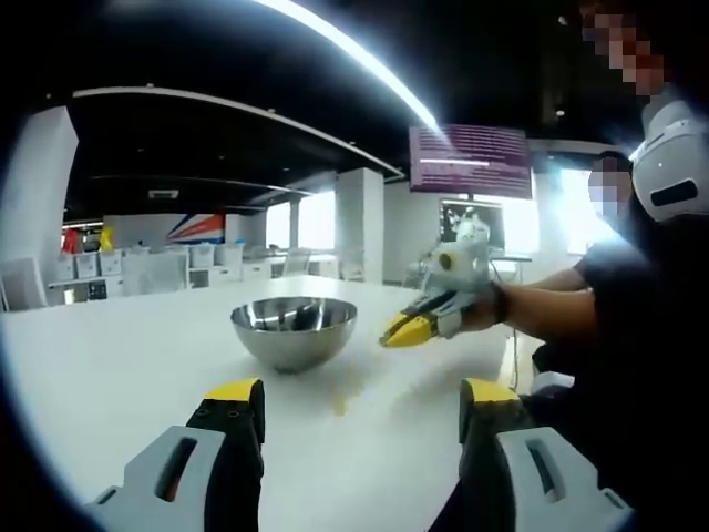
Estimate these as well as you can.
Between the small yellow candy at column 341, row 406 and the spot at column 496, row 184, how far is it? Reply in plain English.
Straight line: 108.6 cm.
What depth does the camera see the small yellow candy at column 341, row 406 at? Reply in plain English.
About 24.7 cm.
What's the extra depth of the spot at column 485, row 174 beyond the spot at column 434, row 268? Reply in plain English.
Around 58.1 cm deeper.
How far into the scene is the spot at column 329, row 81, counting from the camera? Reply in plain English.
I'd estimate 202.6 cm.
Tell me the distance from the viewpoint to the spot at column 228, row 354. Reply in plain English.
It's roughly 35.3 cm from the lens.
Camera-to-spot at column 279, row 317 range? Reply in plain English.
Its depth is about 38.4 cm.
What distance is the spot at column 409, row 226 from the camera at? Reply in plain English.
Roughly 499.3 cm from the viewpoint.
